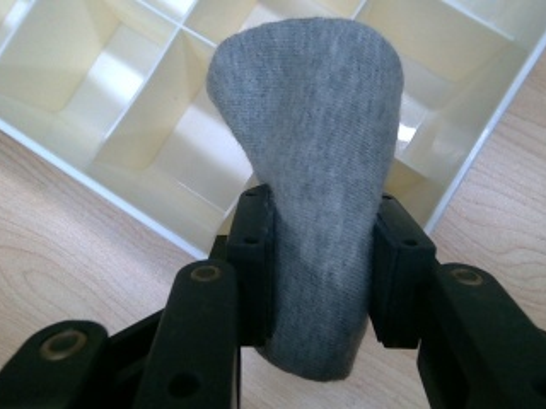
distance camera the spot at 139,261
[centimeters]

19.6 cm

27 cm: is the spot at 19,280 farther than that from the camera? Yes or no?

no

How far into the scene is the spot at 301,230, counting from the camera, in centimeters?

8.3 cm

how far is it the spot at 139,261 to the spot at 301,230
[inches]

5.5 in

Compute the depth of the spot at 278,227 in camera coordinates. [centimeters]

8.6 cm

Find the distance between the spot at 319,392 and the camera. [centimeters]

18.6 cm

